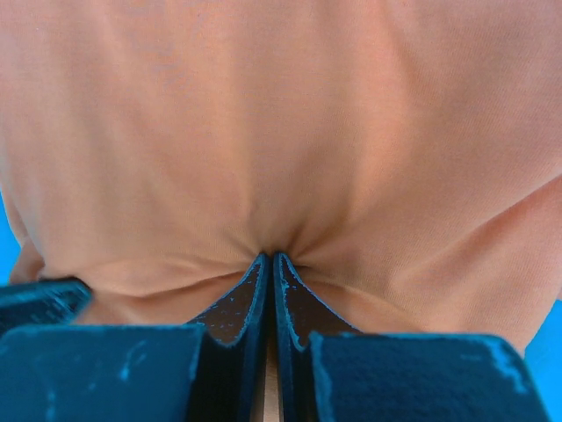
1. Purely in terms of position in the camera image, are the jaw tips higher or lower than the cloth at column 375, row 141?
In the camera image, the jaw tips appear lower than the cloth at column 375, row 141.
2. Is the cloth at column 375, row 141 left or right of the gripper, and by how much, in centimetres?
Something like 3.7 centimetres to the right.
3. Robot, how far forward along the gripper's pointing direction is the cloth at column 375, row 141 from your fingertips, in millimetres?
Around 16 millimetres to go.
